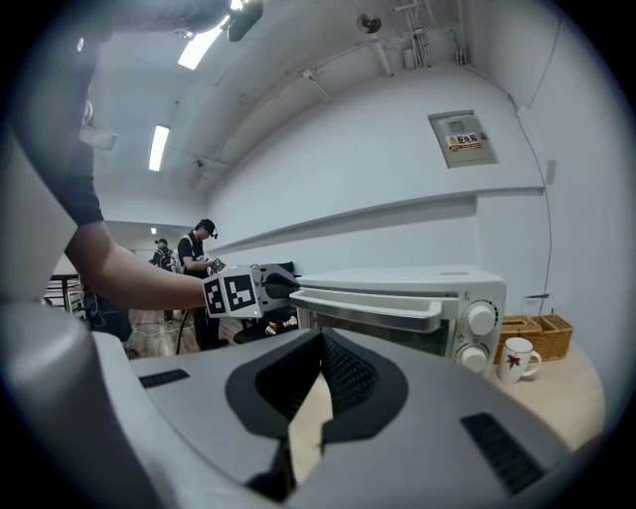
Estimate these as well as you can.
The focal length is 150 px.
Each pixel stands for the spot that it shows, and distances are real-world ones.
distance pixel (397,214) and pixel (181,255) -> My estimate is 2.20 meters.
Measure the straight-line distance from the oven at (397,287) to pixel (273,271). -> About 0.24 meters, straight-line.
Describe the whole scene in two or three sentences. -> A wide-angle view from a gripper shows a white toaster oven on a table, with a patterned mug and a woven basket beside it. An arm reaches in from the left with a device bearing black-and-white square markers near the oven's handle. Behind it, people stand in a white-walled room with bright ceiling lights.
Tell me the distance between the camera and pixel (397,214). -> It's about 1.19 meters away.
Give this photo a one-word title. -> Workshop
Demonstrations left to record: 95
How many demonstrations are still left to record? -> 95 demonstrations
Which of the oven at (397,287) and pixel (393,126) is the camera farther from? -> Pixel (393,126), by depth.
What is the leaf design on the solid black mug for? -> The mug is white, not black; its leaf design looks decorative.
